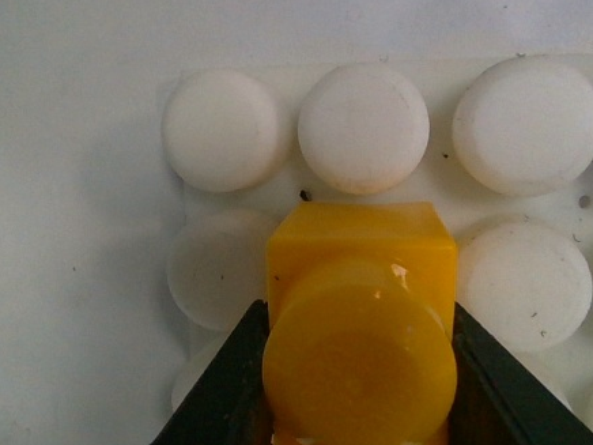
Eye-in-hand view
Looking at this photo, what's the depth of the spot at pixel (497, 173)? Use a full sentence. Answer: The depth at the spot at pixel (497, 173) is 99 millimeters.
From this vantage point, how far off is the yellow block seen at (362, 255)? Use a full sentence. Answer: The estimated depth of the yellow block seen at (362, 255) from the camera is 85 millimeters.
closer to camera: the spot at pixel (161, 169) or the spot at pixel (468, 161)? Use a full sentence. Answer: For the spot at pixel (161, 169) versus the spot at pixel (468, 161), closer to the camera is the spot at pixel (468, 161).
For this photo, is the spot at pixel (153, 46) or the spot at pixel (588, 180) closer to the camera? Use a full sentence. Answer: Between the spot at pixel (153, 46) and the spot at pixel (588, 180), the one more in the foreground is the spot at pixel (588, 180).
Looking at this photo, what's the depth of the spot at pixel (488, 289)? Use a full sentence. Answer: From the viewpoint of this photo, the spot at pixel (488, 289) is 103 millimeters away.
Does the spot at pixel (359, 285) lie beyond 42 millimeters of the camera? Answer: yes
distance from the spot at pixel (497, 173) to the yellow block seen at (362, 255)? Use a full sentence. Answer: A string stretched from the spot at pixel (497, 173) to the yellow block seen at (362, 255) would measure 33 millimeters.
